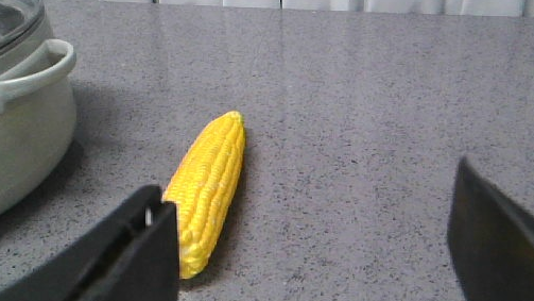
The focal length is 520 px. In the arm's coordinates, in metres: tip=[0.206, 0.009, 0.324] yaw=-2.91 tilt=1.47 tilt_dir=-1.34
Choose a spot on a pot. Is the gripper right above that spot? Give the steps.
Pot: pixel (19, 102)
Going straight down, the gripper lands: below the image
Offset right in the image: about -0.204 m
Offset up in the image: about 0.231 m
Image right, in the arm's axes = (cos(yaw), sin(yaw)) = (cos(-2.91), sin(-2.91)) = (-0.973, -0.230)
Image up, in the arm's axes = (-sin(yaw), cos(yaw)) = (0.230, -0.973)
Move = offset right * image right + offset up * image up = -0.204 * (-0.973, -0.230) + 0.231 * (0.230, -0.973) = (0.252, -0.178) m
Goal = tip + move = (0.206, 0.009) + (0.252, -0.178) = (0.458, -0.169) m
Distance to move = sqrt(0.252^2 + (-0.178)^2) = 0.309 m
Lined up (within 0.02 m)? 0.309 >= 0.02, so no
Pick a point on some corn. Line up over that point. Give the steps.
Corn: pixel (203, 183)
Going straight down, the gripper lands: below the image
Offset right in the image: about -0.079 m
Offset up in the image: about 0.209 m
Image right, in the arm's axes = (cos(yaw), sin(yaw)) = (cos(-2.91), sin(-2.91)) = (-0.973, -0.230)
Image up, in the arm's axes = (-sin(yaw), cos(yaw)) = (0.230, -0.973)
Move = offset right * image right + offset up * image up = -0.079 * (-0.973, -0.230) + 0.209 * (0.230, -0.973) = (0.125, -0.185) m
Goal = tip + move = (0.206, 0.009) + (0.125, -0.185) = (0.331, -0.176) m
Distance to move = sqrt(0.125^2 + (-0.185)^2) = 0.223 m
Lined up before the move (within 0.02 m)? 0.223 >= 0.02, so no
